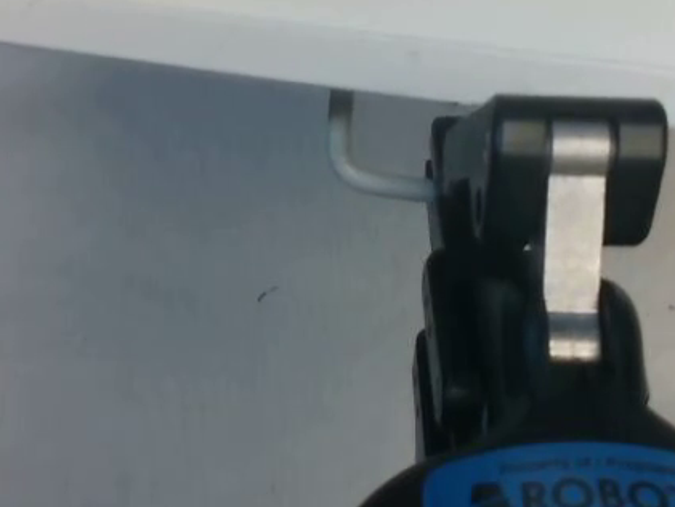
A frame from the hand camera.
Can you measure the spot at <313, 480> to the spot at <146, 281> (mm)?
159
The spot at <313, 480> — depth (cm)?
59.5
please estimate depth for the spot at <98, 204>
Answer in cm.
57.3
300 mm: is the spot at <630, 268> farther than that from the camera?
Yes.
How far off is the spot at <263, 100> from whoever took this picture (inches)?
21.2
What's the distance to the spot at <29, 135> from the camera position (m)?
0.568
